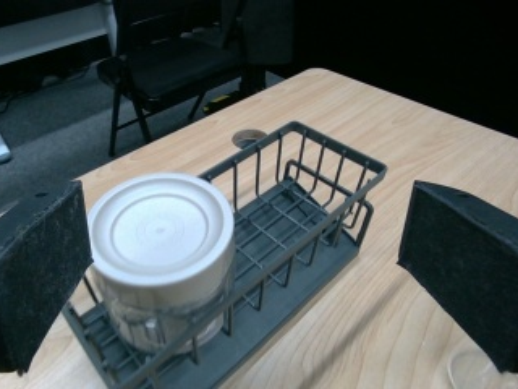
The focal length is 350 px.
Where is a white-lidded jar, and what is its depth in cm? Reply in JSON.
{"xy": [161, 219], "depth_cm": 19.2}
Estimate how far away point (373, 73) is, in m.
1.123
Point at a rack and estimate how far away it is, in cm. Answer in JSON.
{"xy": [288, 256], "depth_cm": 21.0}
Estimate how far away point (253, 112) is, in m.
0.517
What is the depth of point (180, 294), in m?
0.162
